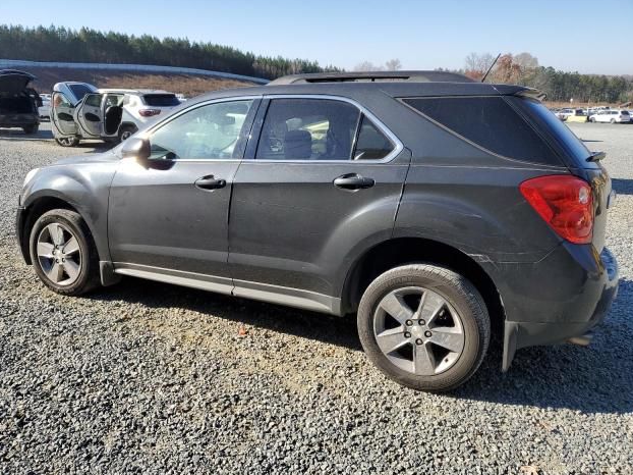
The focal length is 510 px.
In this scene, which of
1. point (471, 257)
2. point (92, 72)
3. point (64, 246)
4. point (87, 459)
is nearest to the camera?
point (87, 459)

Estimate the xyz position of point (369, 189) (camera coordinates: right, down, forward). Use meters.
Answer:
(0.32, -0.29, 3.02)

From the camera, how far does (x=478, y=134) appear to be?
2.89 m

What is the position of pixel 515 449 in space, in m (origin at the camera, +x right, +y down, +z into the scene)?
(1.00, 1.06, 2.54)

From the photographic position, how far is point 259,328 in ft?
12.6

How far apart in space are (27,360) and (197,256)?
4.10 feet

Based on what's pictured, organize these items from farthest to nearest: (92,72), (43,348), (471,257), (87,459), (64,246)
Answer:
(92,72) > (64,246) > (43,348) > (471,257) > (87,459)

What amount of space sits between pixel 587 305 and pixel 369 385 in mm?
1310

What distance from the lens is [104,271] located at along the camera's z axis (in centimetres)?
407

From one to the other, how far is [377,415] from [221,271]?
1483 mm

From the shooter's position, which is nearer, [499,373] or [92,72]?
[499,373]

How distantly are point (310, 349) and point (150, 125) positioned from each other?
6.92ft

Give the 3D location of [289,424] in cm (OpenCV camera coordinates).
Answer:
(-14, 99, 269)

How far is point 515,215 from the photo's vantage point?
8.89ft

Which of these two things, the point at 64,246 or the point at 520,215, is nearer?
the point at 520,215

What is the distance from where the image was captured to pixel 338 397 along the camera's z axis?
9.74 feet

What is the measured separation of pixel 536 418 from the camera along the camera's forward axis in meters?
2.81

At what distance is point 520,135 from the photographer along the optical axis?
2.82 m

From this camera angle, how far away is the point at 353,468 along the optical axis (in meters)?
2.38

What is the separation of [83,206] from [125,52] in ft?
276

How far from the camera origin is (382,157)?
306 cm

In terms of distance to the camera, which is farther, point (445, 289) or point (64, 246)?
point (64, 246)

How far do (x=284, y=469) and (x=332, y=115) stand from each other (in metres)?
2.10
